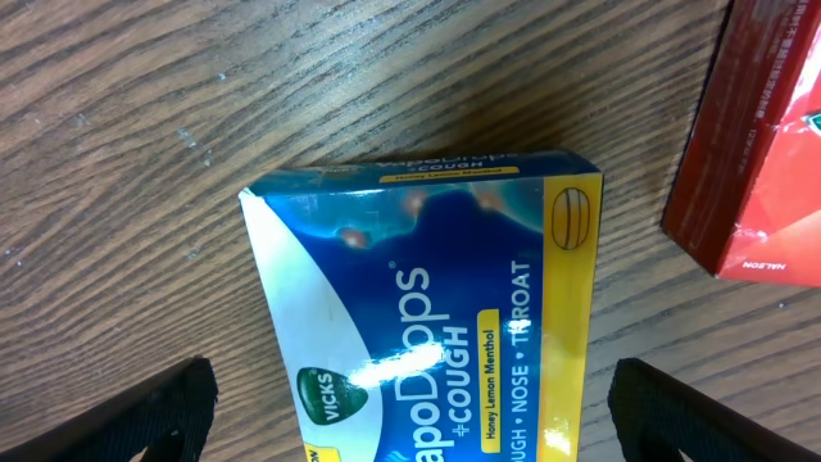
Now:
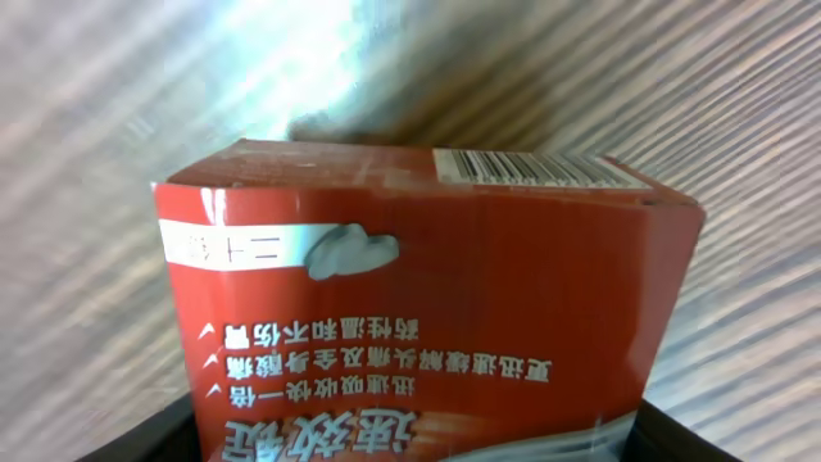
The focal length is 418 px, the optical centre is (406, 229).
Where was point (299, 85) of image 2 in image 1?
out of view
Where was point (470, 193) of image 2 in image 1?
moved
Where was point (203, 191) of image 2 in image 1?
moved
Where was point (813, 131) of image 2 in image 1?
out of view
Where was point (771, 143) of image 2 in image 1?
out of view
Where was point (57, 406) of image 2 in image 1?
[334, 105]
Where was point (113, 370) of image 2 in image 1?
[416, 68]
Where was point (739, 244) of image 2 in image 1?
out of view
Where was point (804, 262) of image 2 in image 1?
out of view
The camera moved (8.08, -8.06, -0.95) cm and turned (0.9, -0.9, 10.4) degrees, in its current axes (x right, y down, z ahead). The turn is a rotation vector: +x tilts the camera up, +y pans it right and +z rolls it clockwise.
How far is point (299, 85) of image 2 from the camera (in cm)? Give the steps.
In image 1: out of view, so can't triangulate
Depth ~ 9.1 cm
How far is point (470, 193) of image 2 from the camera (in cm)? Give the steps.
In image 1: it moved, so can't triangulate
Depth ~ 5.1 cm
